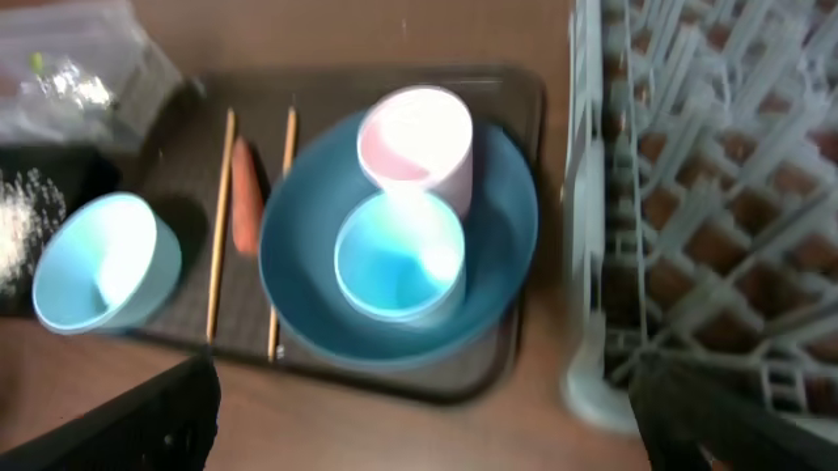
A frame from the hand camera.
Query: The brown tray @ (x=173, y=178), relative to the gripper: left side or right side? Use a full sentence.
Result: To bring the tool in line with the brown tray @ (x=173, y=178), nudge it left.
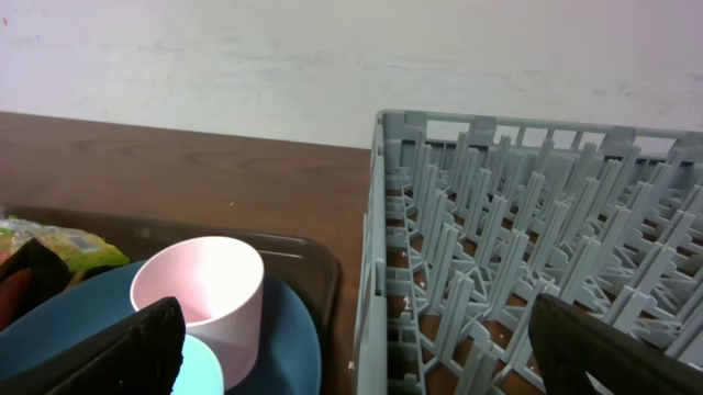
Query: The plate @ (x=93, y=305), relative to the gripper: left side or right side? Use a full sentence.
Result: To bring the tool in line with the plate @ (x=93, y=305), nudge it left.
